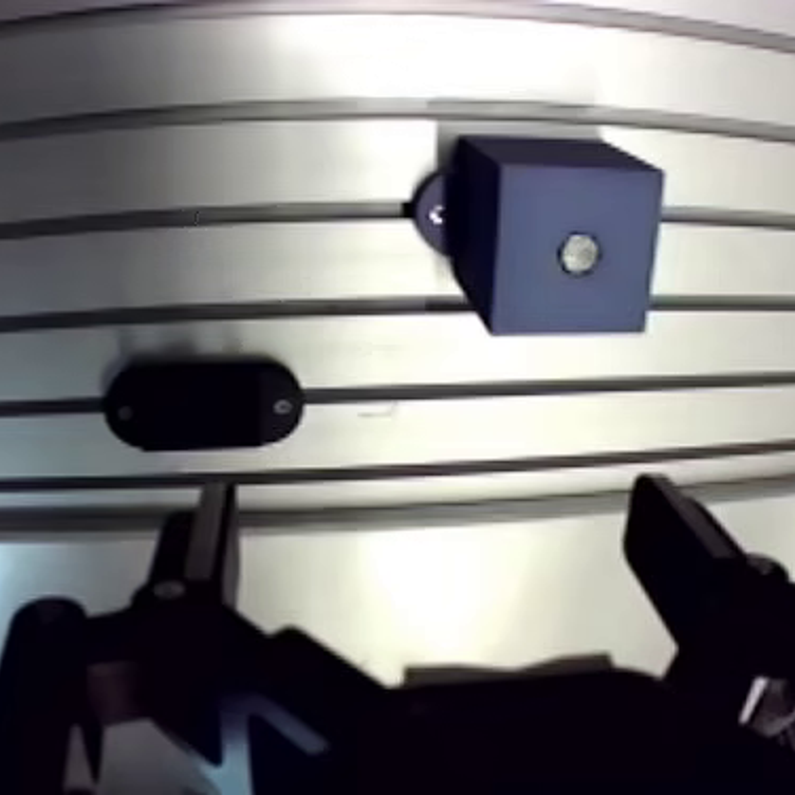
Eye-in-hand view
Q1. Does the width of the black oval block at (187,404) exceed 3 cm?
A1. Yep.

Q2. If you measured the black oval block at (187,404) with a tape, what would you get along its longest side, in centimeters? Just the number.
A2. 10.3

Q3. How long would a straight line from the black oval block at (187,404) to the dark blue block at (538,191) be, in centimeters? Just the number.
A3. 20.3

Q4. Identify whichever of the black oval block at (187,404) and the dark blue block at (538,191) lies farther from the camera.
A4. black oval block

